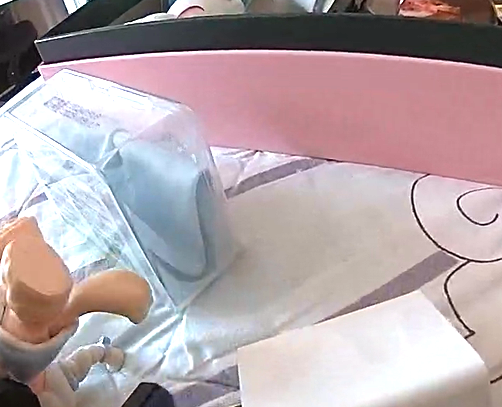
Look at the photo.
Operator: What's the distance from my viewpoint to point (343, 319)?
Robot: 108 millimetres
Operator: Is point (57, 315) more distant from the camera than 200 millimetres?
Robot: nope
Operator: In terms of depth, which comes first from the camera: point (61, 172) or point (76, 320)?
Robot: point (76, 320)
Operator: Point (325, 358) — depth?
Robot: 96 millimetres
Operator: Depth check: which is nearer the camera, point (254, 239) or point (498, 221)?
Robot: point (498, 221)
